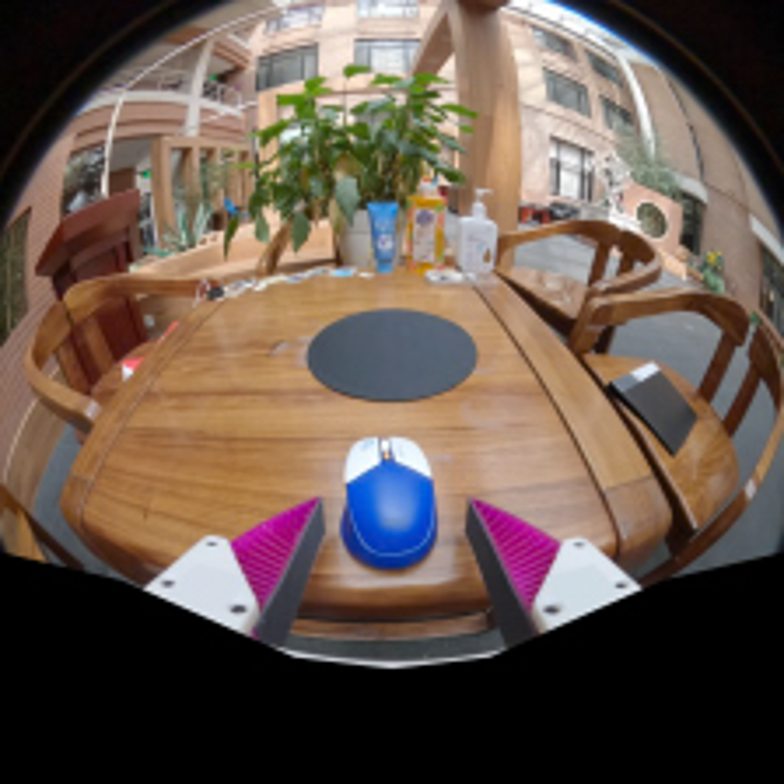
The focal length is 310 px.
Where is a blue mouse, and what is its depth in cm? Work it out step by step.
Position in the image: (390, 498)
Opposite edges: (348, 504), (432, 504)
Size in the image = 432 - 348 = 84 px
Physical size ≈ 5.3 cm
Distance = focal length × physical size / size in the image = 310 × 5.3 / 84 = 19.6 cm
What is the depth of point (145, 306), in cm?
160.1
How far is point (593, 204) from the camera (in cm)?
388.2
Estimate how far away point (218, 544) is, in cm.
9.0
